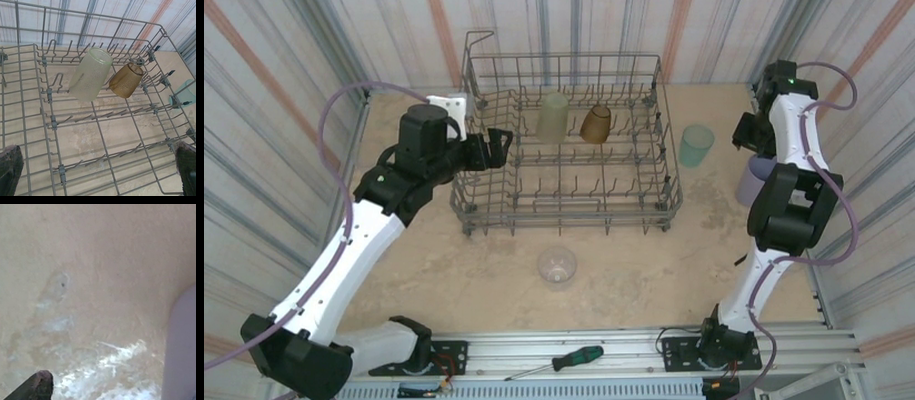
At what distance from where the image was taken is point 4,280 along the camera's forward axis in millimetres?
226

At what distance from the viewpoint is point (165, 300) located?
0.219 metres

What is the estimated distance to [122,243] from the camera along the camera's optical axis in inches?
8.34

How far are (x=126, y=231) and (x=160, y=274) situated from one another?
0.033 meters

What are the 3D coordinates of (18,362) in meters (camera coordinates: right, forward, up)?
(-0.049, 0.240, -0.038)

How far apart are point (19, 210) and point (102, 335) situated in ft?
0.294

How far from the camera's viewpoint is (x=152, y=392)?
0.776ft

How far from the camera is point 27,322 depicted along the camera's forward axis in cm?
23.2

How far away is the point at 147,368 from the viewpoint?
23.2 centimetres

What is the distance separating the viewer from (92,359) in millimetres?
234

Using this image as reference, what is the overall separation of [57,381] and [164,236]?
0.113 meters

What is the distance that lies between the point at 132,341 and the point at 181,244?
0.067 metres

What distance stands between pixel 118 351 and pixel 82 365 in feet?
0.081

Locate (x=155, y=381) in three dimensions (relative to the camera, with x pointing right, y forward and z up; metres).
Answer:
(0.037, 0.234, -0.050)

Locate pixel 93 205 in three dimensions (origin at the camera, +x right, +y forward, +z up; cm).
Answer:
(-0.2, 20.7, 5.6)

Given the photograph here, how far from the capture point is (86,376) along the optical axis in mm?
238

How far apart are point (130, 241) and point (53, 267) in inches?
1.93

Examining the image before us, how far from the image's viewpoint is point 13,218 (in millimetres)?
214
